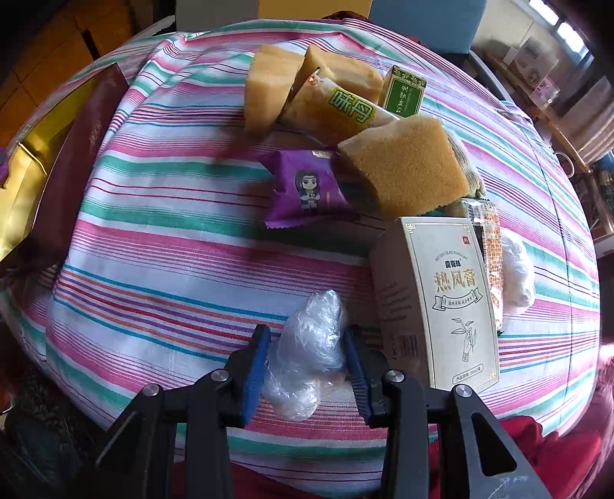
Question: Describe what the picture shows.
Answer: A gripper with black and blue jaws is at a clear plastic-wrapped bundle on a striped cloth, with a white carton, a purple packet, a small green box and tan spongy-looking blocks further back.

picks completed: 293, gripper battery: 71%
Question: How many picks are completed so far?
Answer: 293 picks are completed so far.

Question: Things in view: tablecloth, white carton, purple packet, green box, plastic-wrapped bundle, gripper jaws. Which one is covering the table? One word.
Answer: Tablecloth

Question: distance from camera to the striped tablecloth located at (173, 269)? Give it in cm. Return JSON.
Answer: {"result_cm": 14.5}

Question: What's the distance to the cream carton located at (441, 303) from the camera position? Give it in cm. Return JSON.
Answer: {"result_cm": 10.1}

